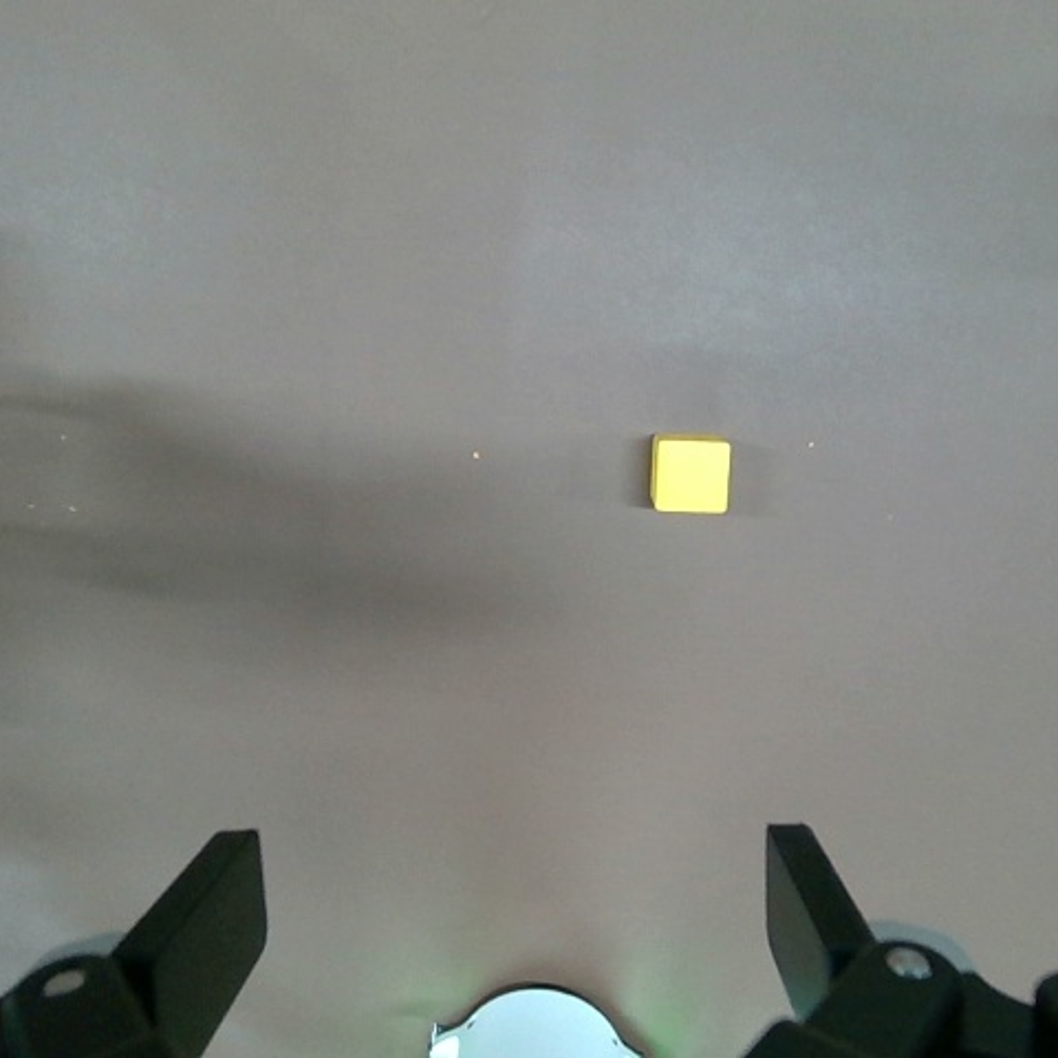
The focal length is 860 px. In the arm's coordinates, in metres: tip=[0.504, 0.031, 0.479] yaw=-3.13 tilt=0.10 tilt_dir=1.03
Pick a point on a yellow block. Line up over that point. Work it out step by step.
Yellow block: at (691, 461)
Spot straight below the gripper: (583, 485)
Gap right in the image ≈ 0.074 m
Gap up in the image ≈ 0.024 m
Image right, in the arm's axes = (cos(yaw), sin(yaw)) = (cos(-3.13), sin(-3.13)) = (-1.000, -0.012)
Image up, in the arm's axes = (-sin(yaw), cos(yaw)) = (0.012, -1.000)
Move = gap right · image right + gap up · image up = 0.074 · (-1.000, -0.012) + 0.024 · (0.012, -1.000) = (-0.074, -0.025) m
Target = tip + move = (0.504, 0.031) + (-0.074, -0.025) = (0.430, 0.006) m
Length of the move = √((-0.074)² + (-0.025)²) = 0.078 m
Lined up before the move (within 0.02 m)? 0.078 ≥ 0.02, so no
